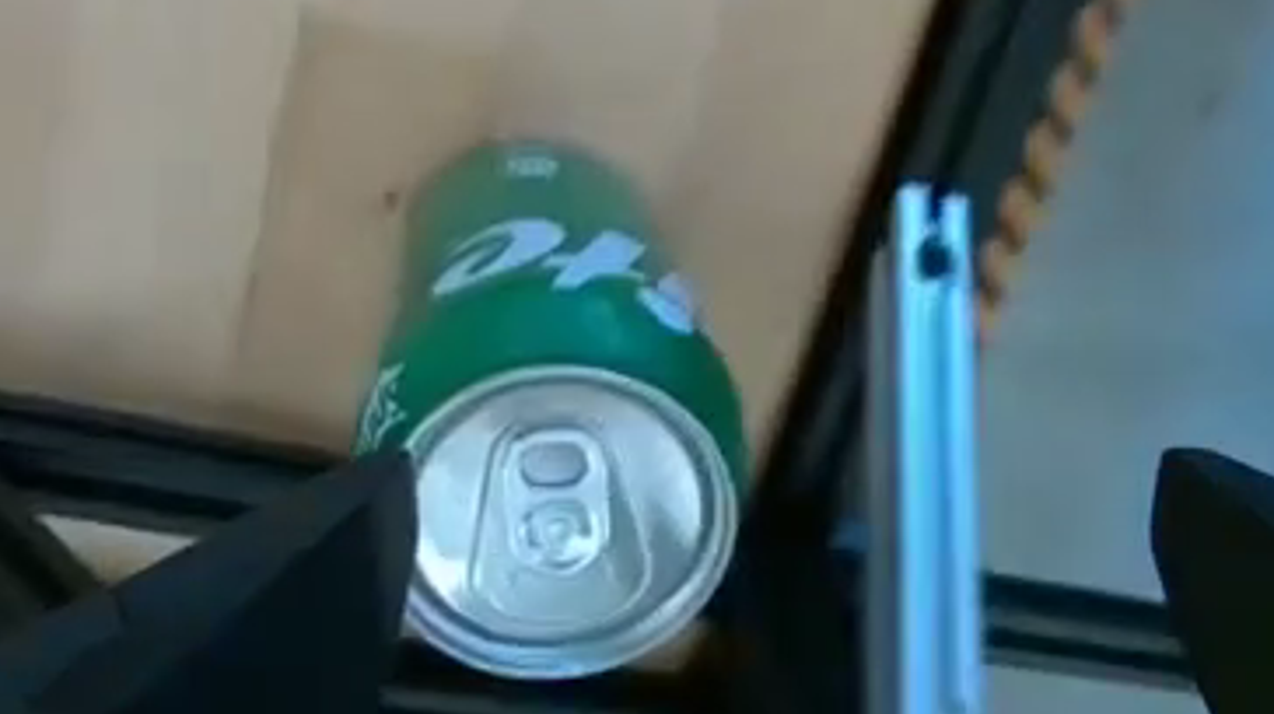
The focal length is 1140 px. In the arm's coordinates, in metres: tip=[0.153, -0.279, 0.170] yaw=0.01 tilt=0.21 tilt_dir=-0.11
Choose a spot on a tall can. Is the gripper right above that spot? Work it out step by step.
Tall can: at (554, 390)
Where the gripper would land: (556, 112)
Offset right in the image ≈ -0.013 m
Offset up in the image ≈ -0.021 m
Image right, in the arm's axes = (cos(yaw), sin(yaw)) = (cos(0.01), sin(0.01)) = (1.000, 0.010)
Image up, in the arm's axes = (-sin(yaw), cos(yaw)) = (-0.010, 1.000)
Move = offset right × image right + offset up × image up = -0.013 × (1.000, 0.010) + (-0.021) × (-0.010, 1.000) = (-0.013, -0.021) m
Goal = tip + move = (0.153, -0.279) + (-0.013, -0.021) = (0.140, -0.300) m
Length of the move = √((-0.013)² + (-0.021)²) = 0.025 m
Lined up (within 0.02 m)? 0.025 ≥ 0.02, so no
